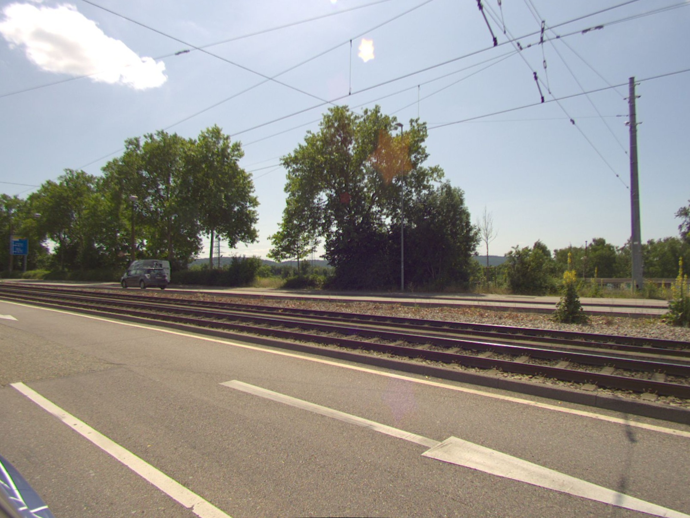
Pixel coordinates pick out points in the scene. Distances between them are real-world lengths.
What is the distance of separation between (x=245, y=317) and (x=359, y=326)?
15.3 feet

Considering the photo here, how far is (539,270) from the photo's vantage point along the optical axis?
27.4 metres

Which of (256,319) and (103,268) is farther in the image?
(103,268)

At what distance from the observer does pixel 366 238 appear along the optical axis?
33673mm

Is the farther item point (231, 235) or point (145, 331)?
point (231, 235)

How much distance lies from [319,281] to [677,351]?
3046cm

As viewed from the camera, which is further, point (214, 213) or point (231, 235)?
point (231, 235)

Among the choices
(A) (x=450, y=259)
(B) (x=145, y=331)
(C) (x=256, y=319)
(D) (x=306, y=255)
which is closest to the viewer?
(B) (x=145, y=331)

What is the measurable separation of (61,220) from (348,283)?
5230 centimetres

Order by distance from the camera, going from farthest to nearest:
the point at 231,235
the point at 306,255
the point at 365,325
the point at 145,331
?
the point at 231,235 → the point at 306,255 → the point at 365,325 → the point at 145,331

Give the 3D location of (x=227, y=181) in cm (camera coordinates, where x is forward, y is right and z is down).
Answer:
(4562, -1242, -794)

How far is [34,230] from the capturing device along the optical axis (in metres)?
62.3

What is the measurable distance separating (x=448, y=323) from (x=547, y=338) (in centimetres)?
265

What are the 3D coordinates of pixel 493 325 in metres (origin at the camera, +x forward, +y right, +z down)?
(12.47, 4.30, 1.87)

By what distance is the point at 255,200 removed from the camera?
47394 millimetres

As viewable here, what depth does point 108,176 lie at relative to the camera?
47087 mm

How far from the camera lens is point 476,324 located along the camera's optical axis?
1278 centimetres

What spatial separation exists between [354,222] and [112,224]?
41234mm

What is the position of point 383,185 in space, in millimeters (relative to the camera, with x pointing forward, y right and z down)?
(30900, 2793, -5149)

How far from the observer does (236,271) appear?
42777 millimetres

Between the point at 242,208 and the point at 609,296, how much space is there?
1355 inches

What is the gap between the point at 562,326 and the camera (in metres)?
12.0

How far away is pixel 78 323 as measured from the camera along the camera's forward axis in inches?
480
